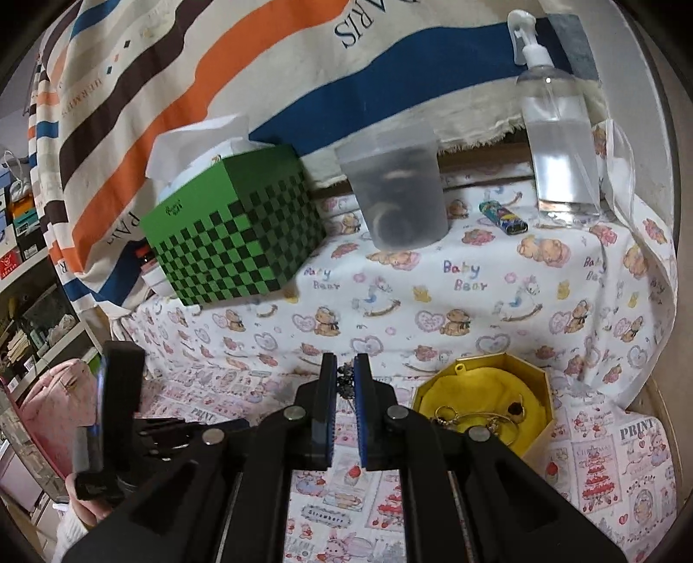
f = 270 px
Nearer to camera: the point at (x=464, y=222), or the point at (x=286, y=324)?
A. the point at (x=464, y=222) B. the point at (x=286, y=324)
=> A.
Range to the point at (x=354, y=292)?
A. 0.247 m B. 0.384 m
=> A.
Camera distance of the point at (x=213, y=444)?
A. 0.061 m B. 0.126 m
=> A.
